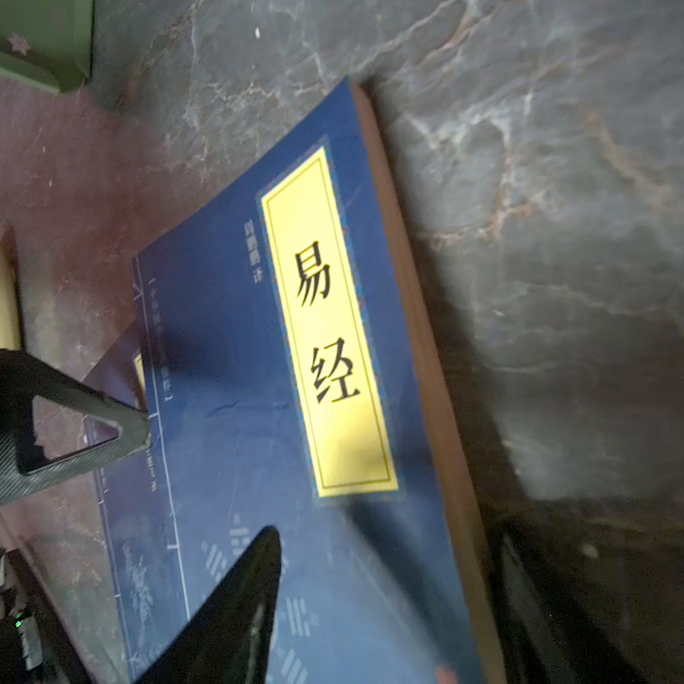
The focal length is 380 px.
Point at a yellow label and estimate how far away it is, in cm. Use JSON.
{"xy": [328, 345], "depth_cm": 10.9}
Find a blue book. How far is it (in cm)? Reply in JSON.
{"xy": [305, 438], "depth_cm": 11.5}
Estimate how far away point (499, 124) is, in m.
0.094
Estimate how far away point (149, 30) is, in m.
0.193
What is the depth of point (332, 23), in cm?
12.3
